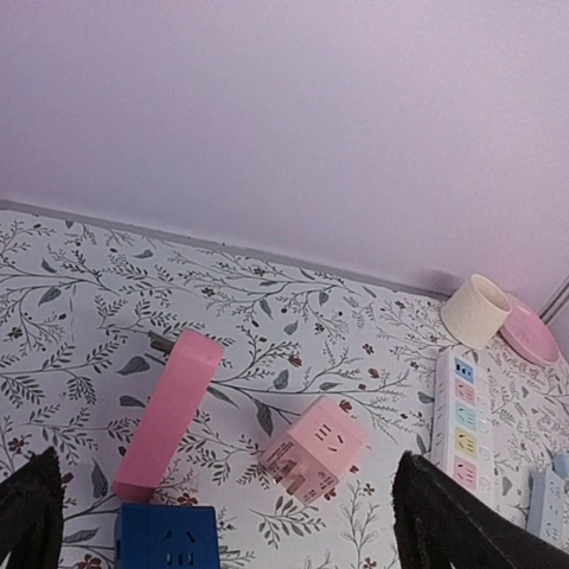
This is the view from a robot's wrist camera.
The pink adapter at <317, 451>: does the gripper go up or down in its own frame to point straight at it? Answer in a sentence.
For pointing at the pink adapter at <317, 451>, the required vertical shift in the tool frame is down.
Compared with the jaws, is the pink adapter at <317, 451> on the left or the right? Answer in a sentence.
The lateral correction needed for the pink adapter at <317, 451> is to the right.
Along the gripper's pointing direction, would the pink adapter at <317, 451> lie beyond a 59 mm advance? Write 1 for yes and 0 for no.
1
